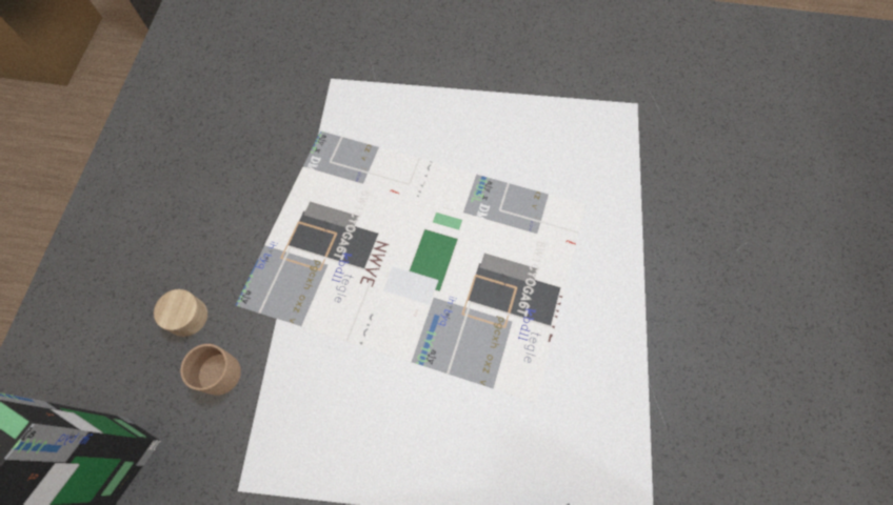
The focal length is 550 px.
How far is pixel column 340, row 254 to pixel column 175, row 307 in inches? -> approximately 6.2 inches
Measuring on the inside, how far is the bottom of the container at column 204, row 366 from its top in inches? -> approximately 1.3 inches
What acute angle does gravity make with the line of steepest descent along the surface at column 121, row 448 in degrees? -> approximately 0°
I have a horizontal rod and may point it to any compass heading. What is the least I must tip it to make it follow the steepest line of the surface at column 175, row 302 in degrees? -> approximately 0°
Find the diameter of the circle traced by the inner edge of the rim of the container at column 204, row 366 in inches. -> approximately 1.4 inches
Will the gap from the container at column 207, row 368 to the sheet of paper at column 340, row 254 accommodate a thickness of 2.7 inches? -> no
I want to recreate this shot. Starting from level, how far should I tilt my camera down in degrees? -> approximately 68°
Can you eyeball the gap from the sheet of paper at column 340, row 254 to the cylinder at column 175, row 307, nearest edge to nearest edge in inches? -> approximately 1.1 inches
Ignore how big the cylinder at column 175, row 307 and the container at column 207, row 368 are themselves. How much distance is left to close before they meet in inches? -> approximately 1.1 inches
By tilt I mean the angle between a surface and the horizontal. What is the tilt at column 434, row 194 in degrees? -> approximately 0°
